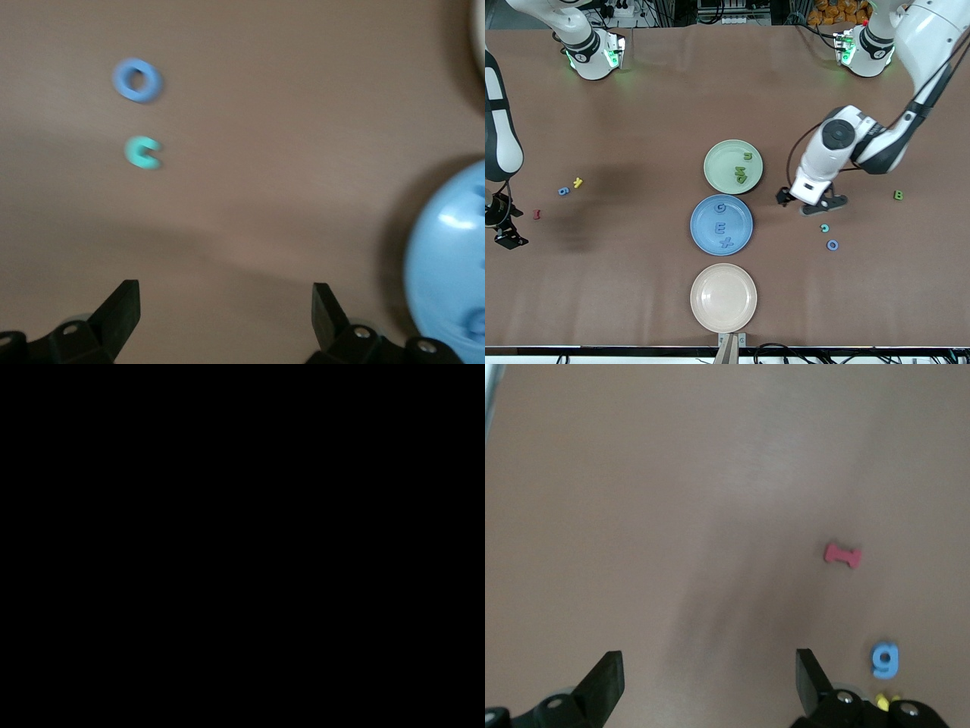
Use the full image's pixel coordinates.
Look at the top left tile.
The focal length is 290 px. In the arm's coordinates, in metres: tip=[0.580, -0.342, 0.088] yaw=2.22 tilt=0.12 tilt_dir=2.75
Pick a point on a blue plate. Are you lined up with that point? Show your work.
Blue plate: pixel (447, 259)
Spot straight below the gripper: (222, 253)
Gap right in the image ~ 0.208 m
Gap up in the image ~ -0.014 m
Image right, in the arm's axes = (cos(yaw), sin(yaw)) = (cos(2.22), sin(2.22)) = (-0.605, 0.797)
Image up, in the arm's axes = (-sin(yaw), cos(yaw)) = (-0.797, -0.605)
Move = gap right * image right + gap up * image up = 0.208 * (-0.605, 0.797) + (-0.014) * (-0.797, -0.605) = (-0.115, 0.174) m
Target = tip + move = (0.580, -0.342) + (-0.115, 0.174) = (0.465, -0.168) m
Distance to move = sqrt((-0.115)**2 + 0.174**2) = 0.209 m
Lined up (within 0.02 m)? 0.209 >= 0.02, so no
